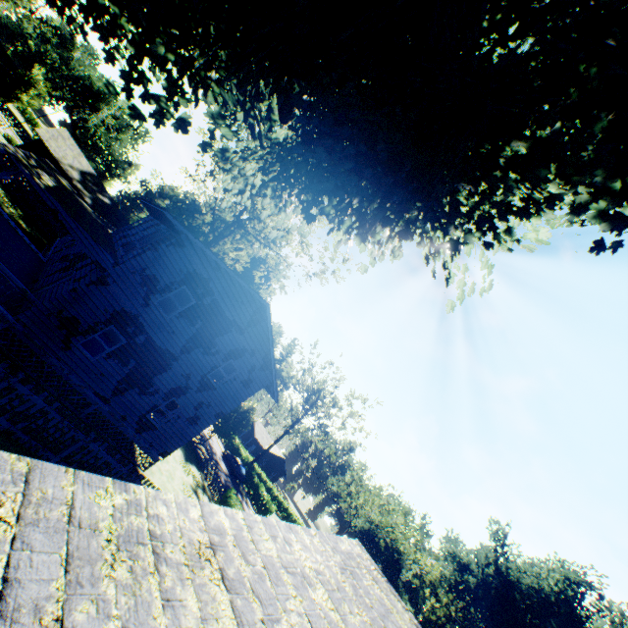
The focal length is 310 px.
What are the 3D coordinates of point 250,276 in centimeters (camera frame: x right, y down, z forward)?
(-1206, -720, 5984)

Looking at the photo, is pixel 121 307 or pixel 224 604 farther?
pixel 121 307

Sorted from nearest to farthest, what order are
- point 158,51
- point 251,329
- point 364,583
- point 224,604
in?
point 224,604, point 364,583, point 158,51, point 251,329

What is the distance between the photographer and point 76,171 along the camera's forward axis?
1271 inches

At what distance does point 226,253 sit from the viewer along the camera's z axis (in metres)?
44.6

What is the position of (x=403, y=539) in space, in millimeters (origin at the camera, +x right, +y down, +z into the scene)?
(17683, 44354, 61844)

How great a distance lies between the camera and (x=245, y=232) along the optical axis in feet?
116

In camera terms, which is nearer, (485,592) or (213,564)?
(213,564)

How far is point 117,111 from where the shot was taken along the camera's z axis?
72312mm

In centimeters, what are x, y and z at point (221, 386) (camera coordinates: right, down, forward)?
(-529, 412, 1792)

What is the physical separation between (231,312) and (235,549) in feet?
45.8

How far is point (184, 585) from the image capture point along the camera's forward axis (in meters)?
2.67

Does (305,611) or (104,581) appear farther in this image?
(305,611)

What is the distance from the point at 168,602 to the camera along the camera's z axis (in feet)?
7.99

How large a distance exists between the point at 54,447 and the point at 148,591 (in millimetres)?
12659

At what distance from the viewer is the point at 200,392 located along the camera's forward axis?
17328 mm

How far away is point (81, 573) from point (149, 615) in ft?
1.87

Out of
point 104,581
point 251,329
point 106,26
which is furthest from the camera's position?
point 251,329

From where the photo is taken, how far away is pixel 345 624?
12.4ft

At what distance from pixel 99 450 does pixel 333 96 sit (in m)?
13.3

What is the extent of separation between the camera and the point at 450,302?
37.7 feet

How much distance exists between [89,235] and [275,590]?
45.0ft

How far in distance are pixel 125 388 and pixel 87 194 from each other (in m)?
27.8
